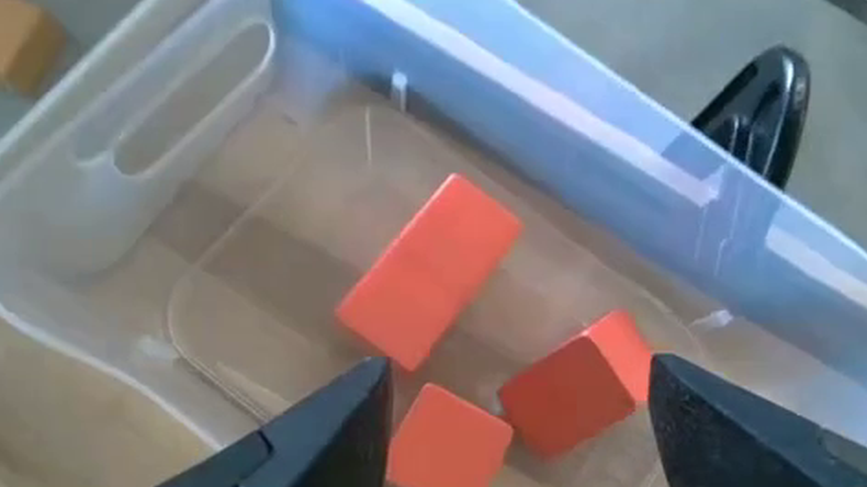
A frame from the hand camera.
**Question:** How far would my fingertips travel in a straight line to get to the orange block at (x=399, y=309)?
**Answer:** ~78 mm.

**Question:** How far would my fingertips travel in a straight line to get to the red block at (x=452, y=440)?
**Answer:** ~71 mm.

